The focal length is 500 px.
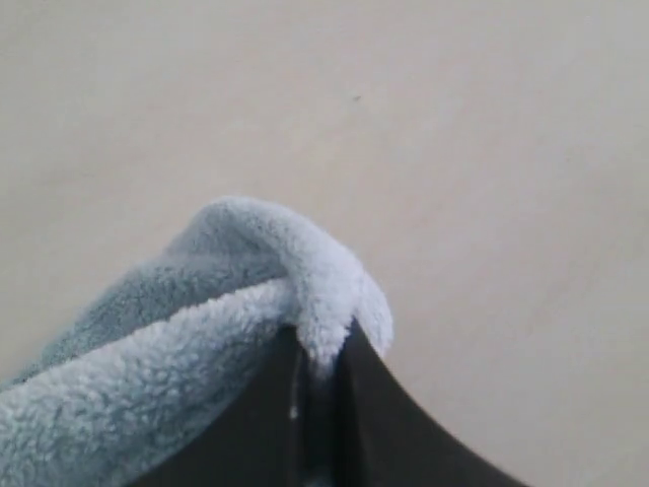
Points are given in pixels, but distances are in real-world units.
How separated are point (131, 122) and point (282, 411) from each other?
0.587 feet

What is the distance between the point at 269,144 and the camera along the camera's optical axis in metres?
0.212

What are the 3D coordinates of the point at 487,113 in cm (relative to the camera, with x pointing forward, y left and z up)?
(20.5, -6.7, 4.4)

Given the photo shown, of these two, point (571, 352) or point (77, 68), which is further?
point (77, 68)

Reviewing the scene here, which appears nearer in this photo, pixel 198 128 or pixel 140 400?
pixel 140 400

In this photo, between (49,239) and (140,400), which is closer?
(140,400)

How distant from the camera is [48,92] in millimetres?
229

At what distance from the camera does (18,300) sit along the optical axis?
0.675 ft

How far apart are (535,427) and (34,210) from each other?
8.45 inches

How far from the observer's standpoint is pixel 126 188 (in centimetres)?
21.3

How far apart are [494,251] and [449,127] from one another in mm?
53

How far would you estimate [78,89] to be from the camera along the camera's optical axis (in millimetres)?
228

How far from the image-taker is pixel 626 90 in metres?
0.200

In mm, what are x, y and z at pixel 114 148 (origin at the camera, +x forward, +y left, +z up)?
(218, 91, 32)

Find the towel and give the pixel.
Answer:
(203, 326)

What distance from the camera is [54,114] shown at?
0.226 m

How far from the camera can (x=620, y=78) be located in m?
0.202

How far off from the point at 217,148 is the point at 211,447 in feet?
0.532
